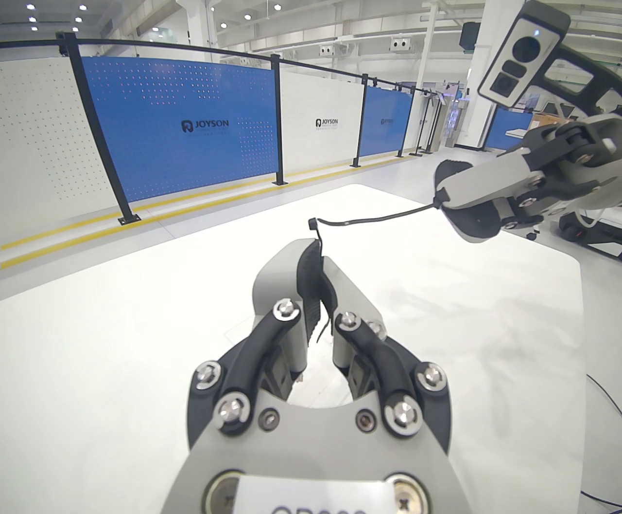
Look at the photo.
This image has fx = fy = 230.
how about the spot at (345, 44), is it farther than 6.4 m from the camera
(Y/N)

N.

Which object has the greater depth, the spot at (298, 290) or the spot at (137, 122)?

the spot at (137, 122)

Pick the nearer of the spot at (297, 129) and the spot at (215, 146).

The spot at (215, 146) sits closer.

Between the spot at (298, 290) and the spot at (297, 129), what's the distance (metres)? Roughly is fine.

Roughly 2.6 m.

